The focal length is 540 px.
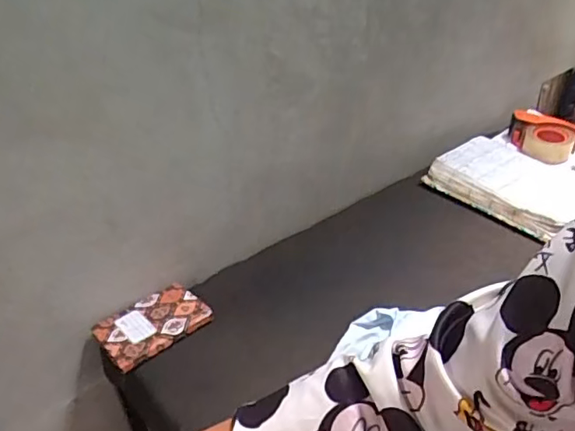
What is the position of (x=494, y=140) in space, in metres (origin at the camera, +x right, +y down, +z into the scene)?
(0.464, -0.168, 1.197)

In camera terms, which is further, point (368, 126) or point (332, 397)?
point (368, 126)

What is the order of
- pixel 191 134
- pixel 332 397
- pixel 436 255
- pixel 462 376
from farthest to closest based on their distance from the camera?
pixel 436 255 → pixel 191 134 → pixel 332 397 → pixel 462 376

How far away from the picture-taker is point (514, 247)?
3.001 feet

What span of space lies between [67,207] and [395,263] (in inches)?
20.32

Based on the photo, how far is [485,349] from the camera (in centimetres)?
30.5

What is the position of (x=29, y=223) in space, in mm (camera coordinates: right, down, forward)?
(-328, 10, 687)

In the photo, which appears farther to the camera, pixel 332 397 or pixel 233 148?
pixel 233 148

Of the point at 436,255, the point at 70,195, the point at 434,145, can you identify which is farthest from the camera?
the point at 434,145

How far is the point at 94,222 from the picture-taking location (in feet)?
2.462

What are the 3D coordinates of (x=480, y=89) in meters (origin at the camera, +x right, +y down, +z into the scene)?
(0.475, -0.312, 1.317)

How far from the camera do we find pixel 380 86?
1.032 metres

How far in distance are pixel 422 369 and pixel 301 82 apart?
64.6 cm

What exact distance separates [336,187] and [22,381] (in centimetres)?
63.7

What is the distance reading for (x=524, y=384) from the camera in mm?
300

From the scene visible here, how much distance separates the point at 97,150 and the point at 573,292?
629 millimetres

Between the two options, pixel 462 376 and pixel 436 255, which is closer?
pixel 462 376

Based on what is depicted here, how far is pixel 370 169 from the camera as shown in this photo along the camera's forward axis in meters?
1.116

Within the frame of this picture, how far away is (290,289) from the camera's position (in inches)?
34.21

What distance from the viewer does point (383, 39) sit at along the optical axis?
975 mm

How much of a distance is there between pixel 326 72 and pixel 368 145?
21.5 centimetres

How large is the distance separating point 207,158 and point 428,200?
1.425ft

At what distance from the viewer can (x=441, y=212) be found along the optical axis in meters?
1.002
